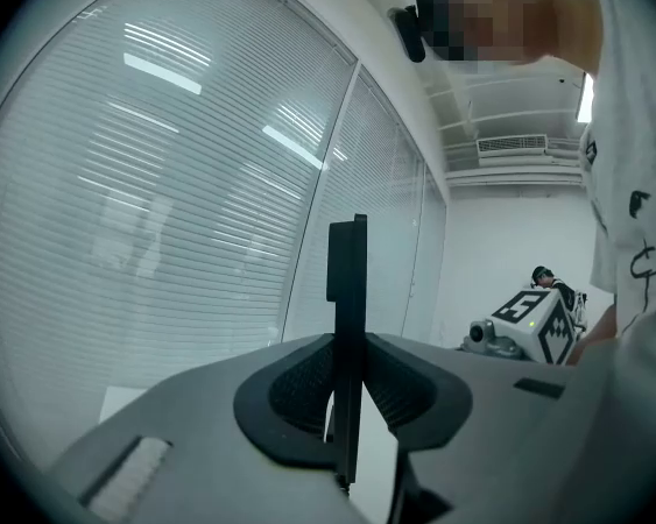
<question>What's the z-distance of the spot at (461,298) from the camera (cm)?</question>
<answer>Close to 189.3 cm.</answer>
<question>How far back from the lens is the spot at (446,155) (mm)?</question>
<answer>About 2009 mm from the camera.</answer>
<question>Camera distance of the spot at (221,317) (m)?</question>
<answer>The depth is 0.475 m.</answer>
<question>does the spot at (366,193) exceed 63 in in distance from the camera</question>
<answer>no</answer>
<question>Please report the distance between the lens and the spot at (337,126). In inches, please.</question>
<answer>Somewhere near 25.1 in.</answer>
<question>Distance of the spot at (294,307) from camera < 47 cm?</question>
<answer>no</answer>
